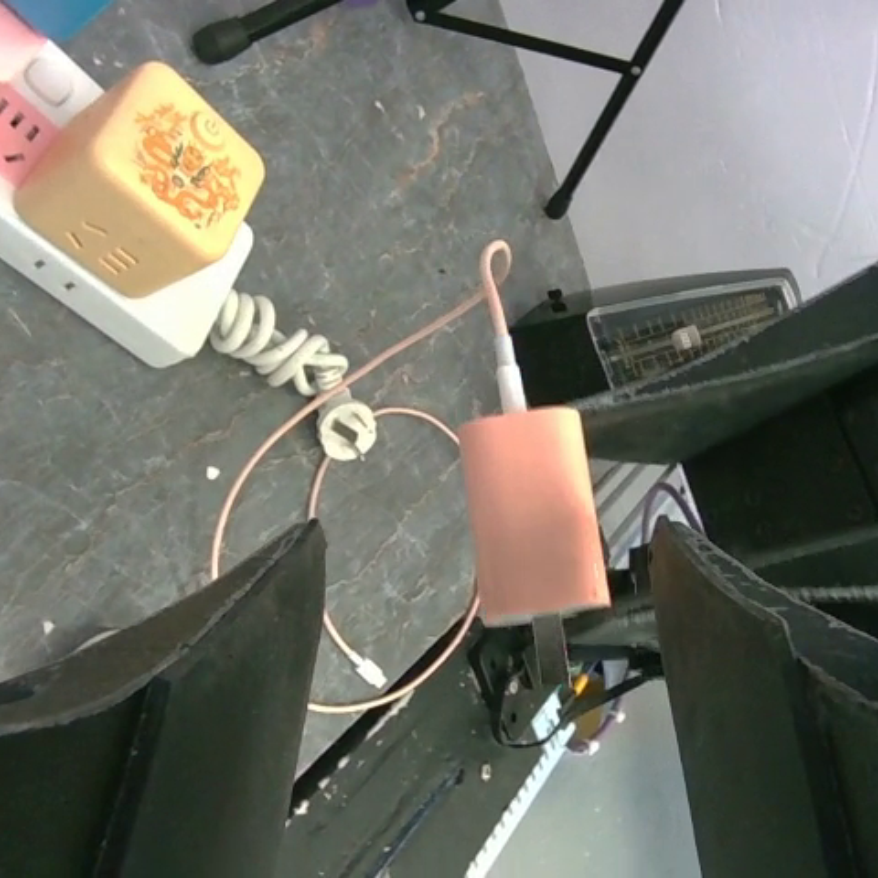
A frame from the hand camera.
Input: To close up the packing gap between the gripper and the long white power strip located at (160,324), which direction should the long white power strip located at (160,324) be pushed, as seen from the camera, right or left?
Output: right
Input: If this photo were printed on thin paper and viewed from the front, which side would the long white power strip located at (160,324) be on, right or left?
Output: left
